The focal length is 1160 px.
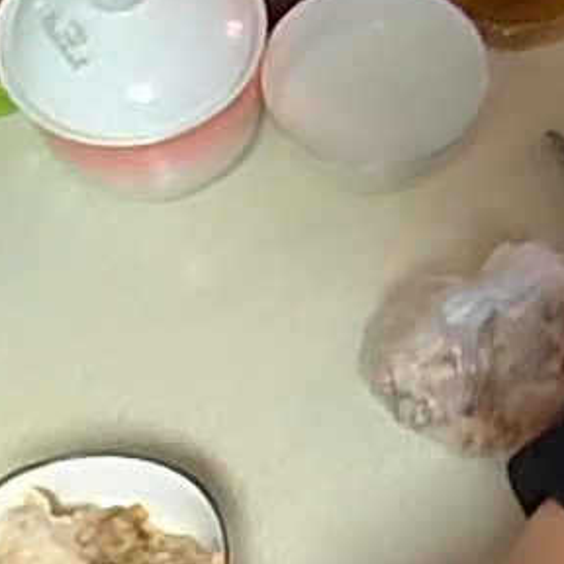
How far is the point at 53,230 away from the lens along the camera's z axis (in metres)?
0.622

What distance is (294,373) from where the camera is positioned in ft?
1.897

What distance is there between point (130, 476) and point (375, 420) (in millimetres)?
127

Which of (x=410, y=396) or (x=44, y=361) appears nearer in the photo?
(x=410, y=396)

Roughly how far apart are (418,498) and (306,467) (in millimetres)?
56

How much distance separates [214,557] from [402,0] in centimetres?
29.7

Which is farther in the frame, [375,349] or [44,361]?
[44,361]

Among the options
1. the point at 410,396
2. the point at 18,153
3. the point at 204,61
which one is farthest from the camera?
the point at 18,153

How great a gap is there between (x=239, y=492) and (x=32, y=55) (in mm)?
223

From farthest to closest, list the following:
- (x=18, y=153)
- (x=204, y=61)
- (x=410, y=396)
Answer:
(x=18, y=153)
(x=204, y=61)
(x=410, y=396)

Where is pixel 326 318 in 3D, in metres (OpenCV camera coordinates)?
(0.022, 0.018, 0.588)

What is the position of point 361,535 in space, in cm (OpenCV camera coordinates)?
(3.7, 11.7, 52.7)

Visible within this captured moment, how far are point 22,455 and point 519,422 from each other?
239 millimetres

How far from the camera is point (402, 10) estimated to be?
23.69 inches

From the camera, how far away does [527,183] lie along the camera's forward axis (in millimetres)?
603

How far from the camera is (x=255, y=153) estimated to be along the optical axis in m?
0.615

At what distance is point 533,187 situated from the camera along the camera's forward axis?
601mm

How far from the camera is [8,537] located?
1.560ft

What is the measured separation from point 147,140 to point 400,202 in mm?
138

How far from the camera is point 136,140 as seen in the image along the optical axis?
0.546 metres

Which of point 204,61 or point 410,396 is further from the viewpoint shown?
point 204,61

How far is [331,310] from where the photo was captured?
23.19 inches

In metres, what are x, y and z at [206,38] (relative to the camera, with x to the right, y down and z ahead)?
(-0.036, -0.116, 0.575)
